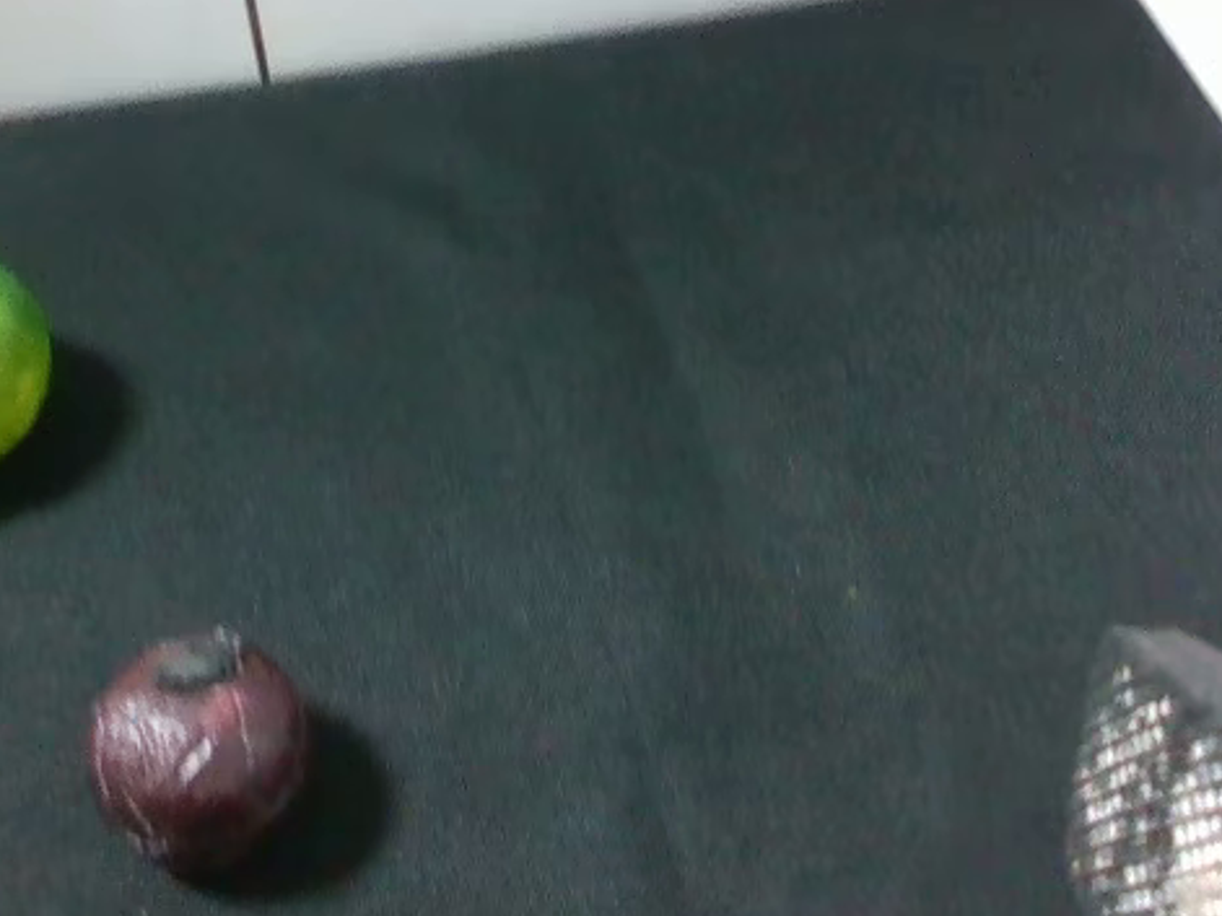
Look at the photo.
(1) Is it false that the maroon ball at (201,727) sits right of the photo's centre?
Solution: yes
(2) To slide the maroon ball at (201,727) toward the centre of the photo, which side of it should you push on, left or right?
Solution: left
